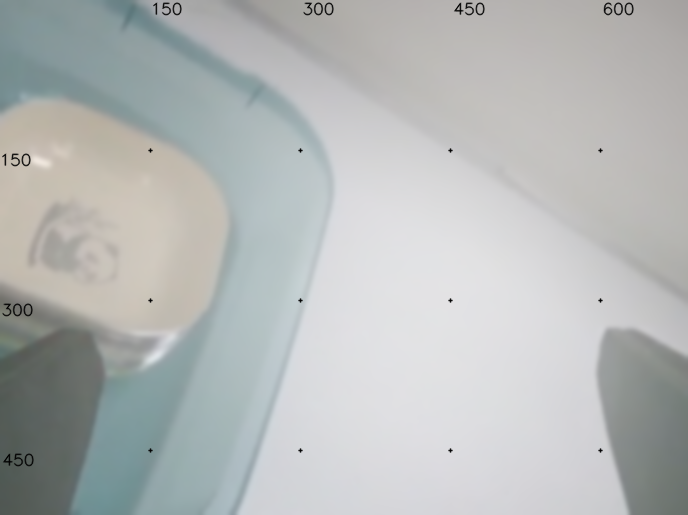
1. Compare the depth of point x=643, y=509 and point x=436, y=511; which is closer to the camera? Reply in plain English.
Going with point x=643, y=509.
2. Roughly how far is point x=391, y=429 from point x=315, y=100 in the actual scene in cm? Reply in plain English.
Straight line: 29.7 cm.
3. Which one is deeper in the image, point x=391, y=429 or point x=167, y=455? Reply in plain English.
That's point x=391, y=429.
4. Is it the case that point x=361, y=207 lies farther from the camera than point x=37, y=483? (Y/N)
Y
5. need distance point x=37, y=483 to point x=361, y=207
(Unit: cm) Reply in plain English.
About 56.9 cm, straight-line.
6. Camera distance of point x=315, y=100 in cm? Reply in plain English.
72.8 cm from the camera.
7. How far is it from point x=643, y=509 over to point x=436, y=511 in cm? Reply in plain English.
approx 46.3 cm
